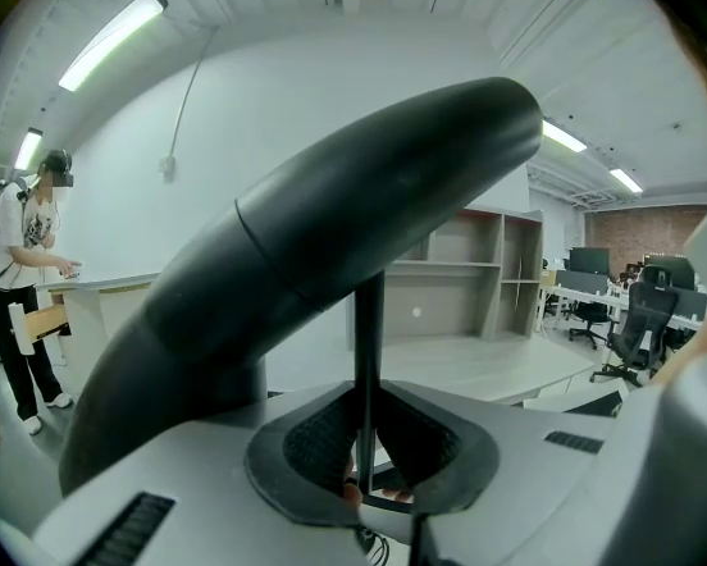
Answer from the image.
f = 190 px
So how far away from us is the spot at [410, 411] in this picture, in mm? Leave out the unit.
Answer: 74
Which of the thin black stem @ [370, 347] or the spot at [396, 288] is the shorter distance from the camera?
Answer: thin black stem @ [370, 347]
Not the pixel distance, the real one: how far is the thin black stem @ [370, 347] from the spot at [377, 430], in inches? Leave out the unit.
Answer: 2.2
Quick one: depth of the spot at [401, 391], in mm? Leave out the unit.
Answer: 89
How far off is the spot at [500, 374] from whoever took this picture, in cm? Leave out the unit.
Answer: 48.4
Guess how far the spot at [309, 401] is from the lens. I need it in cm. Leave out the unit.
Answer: 8.1
